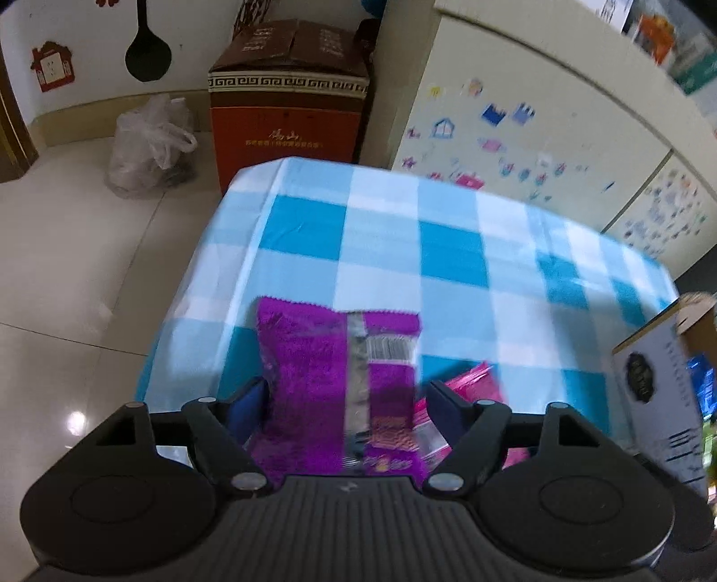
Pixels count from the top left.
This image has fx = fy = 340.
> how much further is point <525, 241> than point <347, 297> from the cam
About 2.1 inches
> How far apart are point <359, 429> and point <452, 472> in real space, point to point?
About 3.1 inches
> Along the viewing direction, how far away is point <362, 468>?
About 5.1 inches
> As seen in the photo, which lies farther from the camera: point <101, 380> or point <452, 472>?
Point <101, 380>
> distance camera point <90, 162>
About 23.1 inches
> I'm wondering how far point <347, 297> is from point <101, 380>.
About 16.9 inches
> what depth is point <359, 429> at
About 5.4 inches
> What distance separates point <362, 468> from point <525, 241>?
About 9.0 inches
